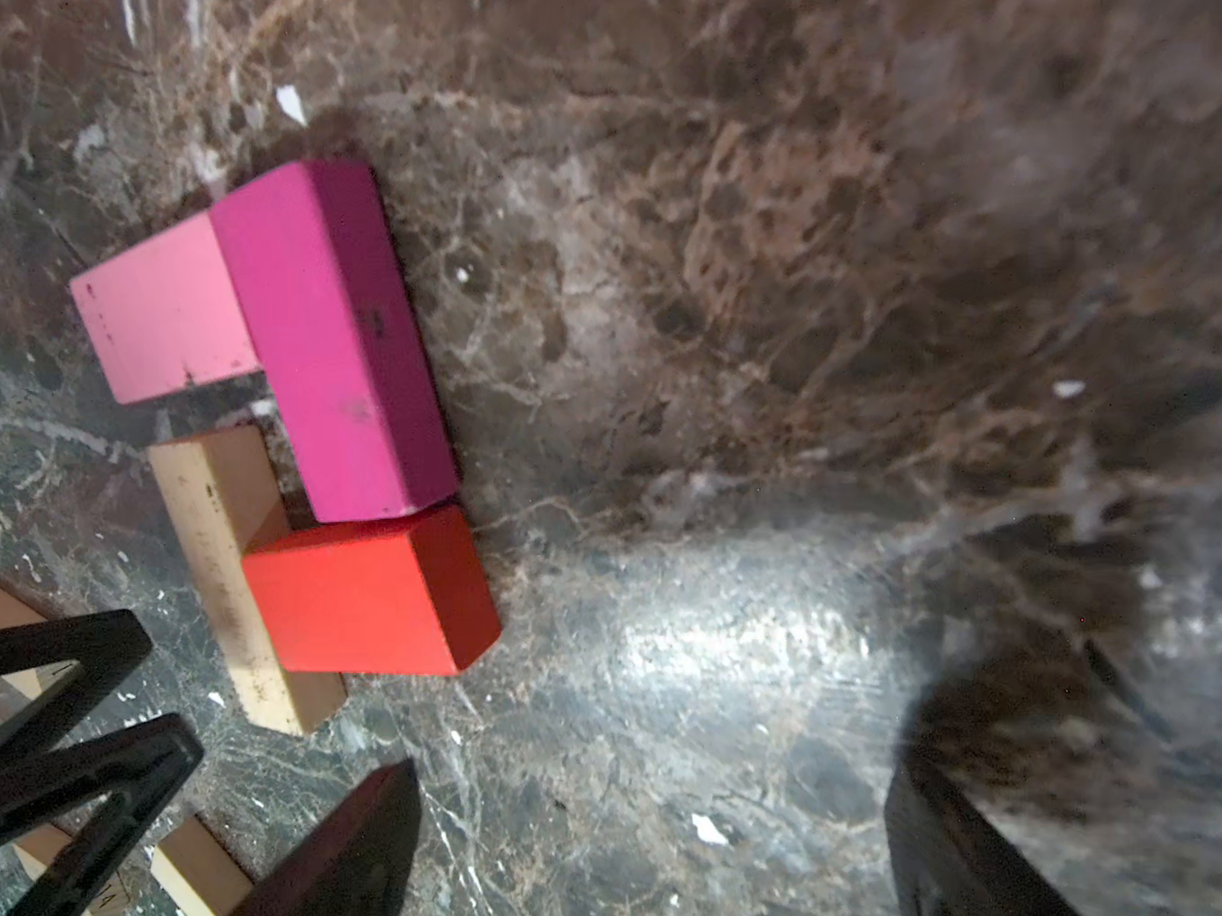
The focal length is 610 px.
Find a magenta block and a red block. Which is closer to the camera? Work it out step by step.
Magenta block: at (304, 234), depth ≈ 10.4 cm
Red block: at (376, 600), depth ≈ 12.5 cm
Compare the depths: 10.4 < 12.5
Answer: magenta block
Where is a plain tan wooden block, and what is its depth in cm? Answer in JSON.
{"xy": [196, 870], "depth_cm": 23.2}
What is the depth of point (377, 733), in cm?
16.9
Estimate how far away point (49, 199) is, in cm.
16.2
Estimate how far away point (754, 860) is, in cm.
12.1
